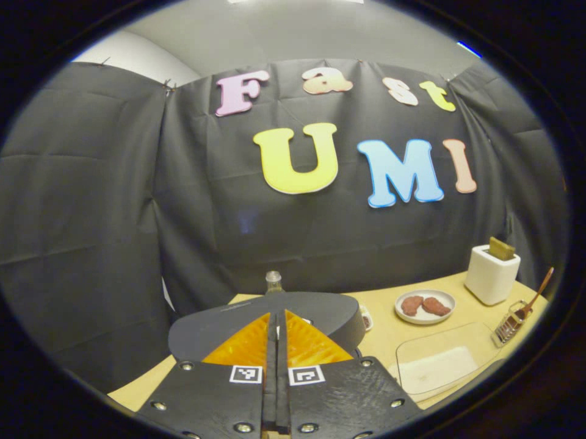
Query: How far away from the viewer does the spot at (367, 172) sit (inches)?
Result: 29in
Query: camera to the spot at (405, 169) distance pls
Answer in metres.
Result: 0.71m
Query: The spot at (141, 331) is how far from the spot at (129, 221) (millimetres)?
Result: 573mm
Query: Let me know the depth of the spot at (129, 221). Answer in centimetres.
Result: 64cm
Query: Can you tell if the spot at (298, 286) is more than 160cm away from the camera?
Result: no
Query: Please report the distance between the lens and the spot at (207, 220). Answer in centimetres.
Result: 78cm
